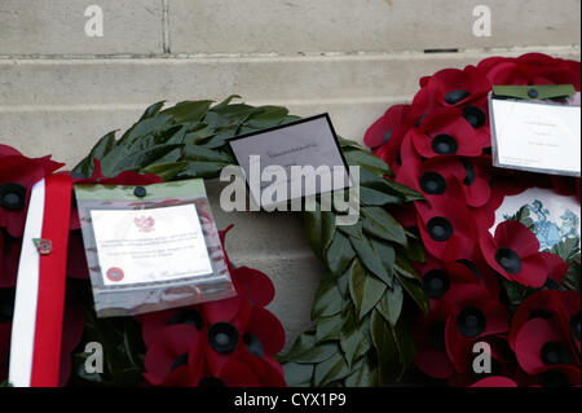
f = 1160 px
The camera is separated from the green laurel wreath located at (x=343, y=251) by 1.3 m.
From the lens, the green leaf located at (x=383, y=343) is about 1.2 m away.
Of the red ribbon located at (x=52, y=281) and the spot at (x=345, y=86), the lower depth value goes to the red ribbon located at (x=52, y=281).
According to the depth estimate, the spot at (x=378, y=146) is 1.5 m from the camera.
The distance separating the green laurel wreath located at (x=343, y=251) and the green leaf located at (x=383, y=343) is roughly 0.1 m.
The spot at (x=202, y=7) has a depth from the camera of 1.5 m.
